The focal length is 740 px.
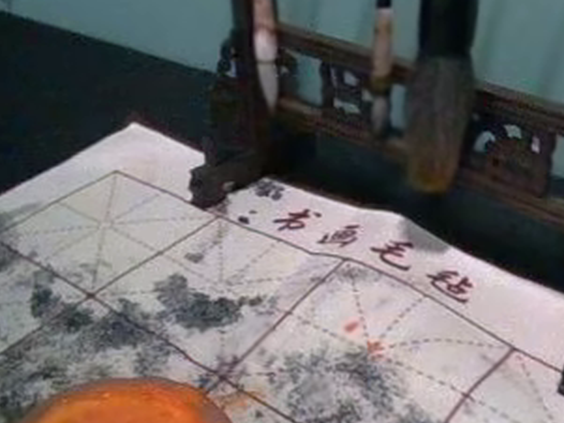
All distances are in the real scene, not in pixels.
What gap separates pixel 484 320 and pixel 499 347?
0.062ft

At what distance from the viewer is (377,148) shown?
0.40m

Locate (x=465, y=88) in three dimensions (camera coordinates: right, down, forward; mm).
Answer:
(81, -54, 328)

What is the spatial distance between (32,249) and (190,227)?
94mm

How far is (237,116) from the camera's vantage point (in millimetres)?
461

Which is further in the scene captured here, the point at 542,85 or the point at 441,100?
the point at 542,85

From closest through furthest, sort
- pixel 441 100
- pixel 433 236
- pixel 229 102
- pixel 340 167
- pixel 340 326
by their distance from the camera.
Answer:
pixel 441 100 < pixel 340 326 < pixel 433 236 < pixel 229 102 < pixel 340 167

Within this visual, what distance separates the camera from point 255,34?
417 mm

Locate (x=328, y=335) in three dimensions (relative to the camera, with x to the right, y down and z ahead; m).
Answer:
(0.023, 0.060, 0.352)

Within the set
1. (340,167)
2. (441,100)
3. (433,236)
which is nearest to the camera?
(441,100)

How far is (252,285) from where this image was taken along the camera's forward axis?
396mm

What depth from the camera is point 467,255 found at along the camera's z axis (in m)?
0.40

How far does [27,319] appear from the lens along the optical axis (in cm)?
38.5

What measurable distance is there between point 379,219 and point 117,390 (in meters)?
0.18

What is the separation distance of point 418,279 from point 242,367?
0.10 metres

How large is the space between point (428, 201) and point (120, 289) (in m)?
0.19

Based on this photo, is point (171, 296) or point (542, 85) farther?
point (542, 85)

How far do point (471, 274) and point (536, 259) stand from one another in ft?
0.13

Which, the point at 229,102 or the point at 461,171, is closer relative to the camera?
the point at 461,171

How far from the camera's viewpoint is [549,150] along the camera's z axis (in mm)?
331

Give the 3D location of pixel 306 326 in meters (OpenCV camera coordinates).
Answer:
(0.012, 0.057, 0.359)

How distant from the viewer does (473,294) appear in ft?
1.23

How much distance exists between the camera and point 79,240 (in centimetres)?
44.4
